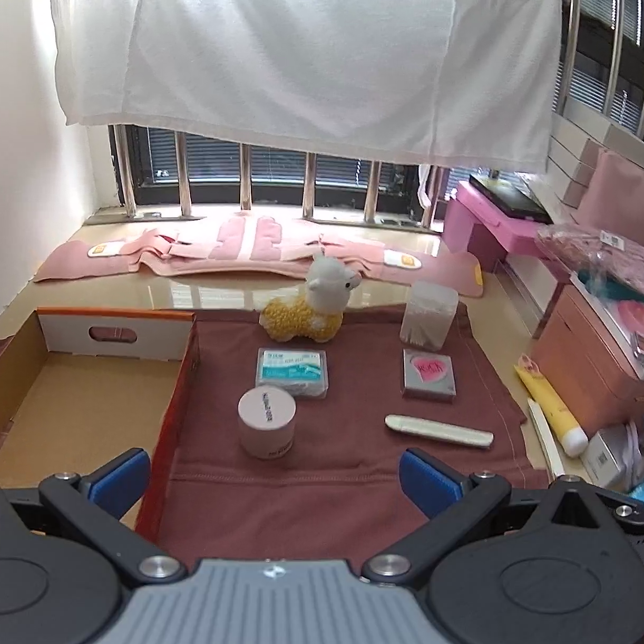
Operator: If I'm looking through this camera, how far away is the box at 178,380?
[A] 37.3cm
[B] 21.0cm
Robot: A
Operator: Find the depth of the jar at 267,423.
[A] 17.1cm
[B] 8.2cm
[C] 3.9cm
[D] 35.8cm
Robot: D
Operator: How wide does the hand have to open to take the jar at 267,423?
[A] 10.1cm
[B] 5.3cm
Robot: B
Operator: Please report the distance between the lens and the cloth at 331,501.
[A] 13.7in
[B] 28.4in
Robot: A
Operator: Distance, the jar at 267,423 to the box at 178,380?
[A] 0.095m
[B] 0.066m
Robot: A
